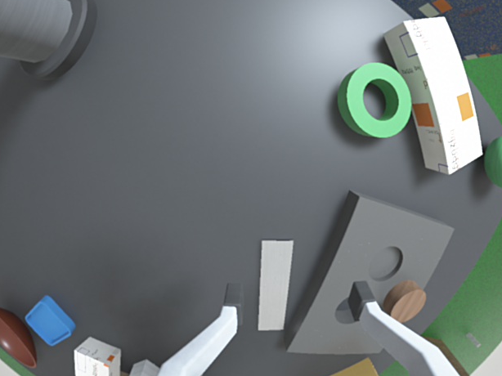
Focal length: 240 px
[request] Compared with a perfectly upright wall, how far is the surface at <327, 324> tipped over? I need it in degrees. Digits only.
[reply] 90
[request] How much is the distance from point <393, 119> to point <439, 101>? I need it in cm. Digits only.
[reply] 4.2
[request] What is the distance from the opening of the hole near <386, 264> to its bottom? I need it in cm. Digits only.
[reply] 0.6
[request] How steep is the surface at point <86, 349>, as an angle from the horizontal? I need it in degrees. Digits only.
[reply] 67
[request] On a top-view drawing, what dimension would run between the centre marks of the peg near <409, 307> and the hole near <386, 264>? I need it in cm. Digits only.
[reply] 5.2
